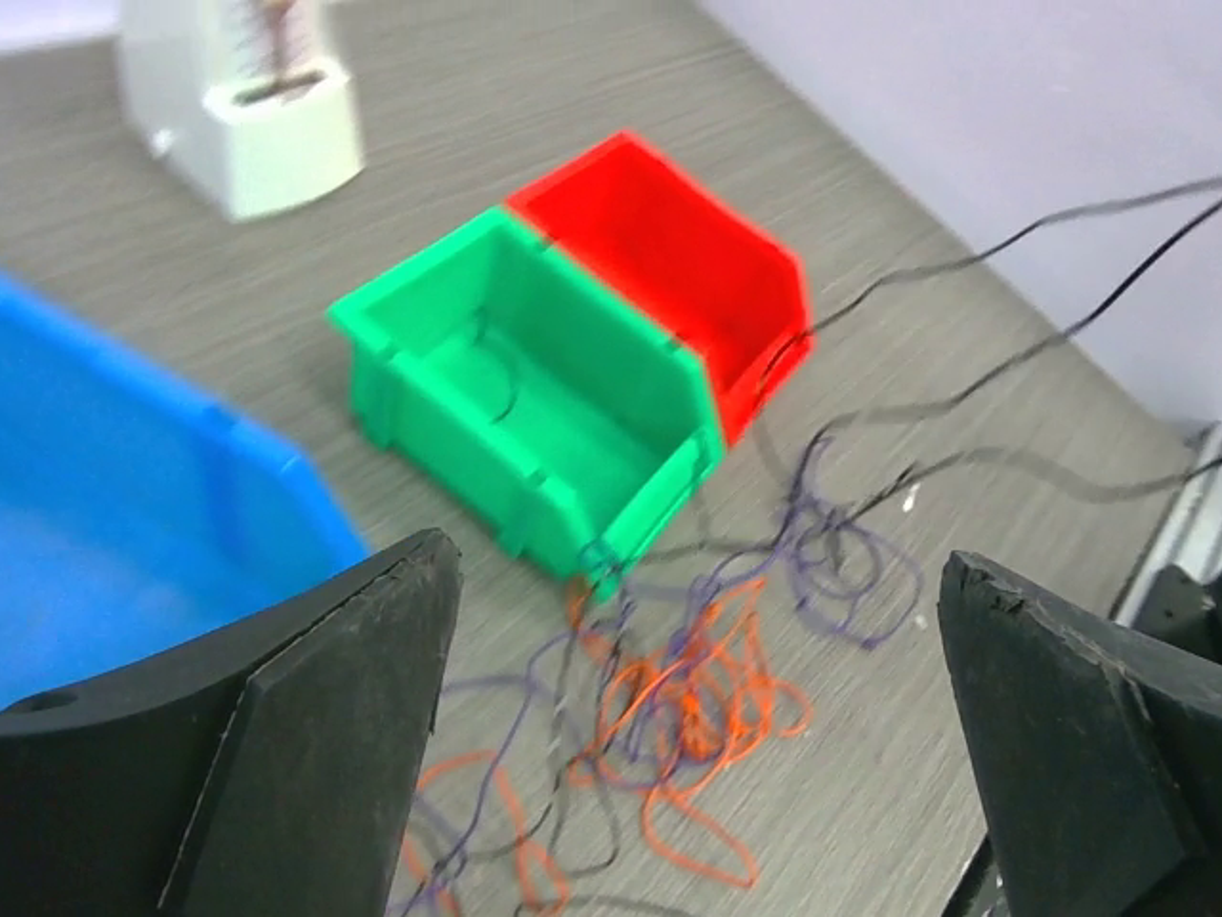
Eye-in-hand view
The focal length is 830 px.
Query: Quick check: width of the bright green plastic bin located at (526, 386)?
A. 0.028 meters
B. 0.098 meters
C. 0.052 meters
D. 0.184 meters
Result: D
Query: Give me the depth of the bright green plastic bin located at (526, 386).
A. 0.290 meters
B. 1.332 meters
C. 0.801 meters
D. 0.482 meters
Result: D
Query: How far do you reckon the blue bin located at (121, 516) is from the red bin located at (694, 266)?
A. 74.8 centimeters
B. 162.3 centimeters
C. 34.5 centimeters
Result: C
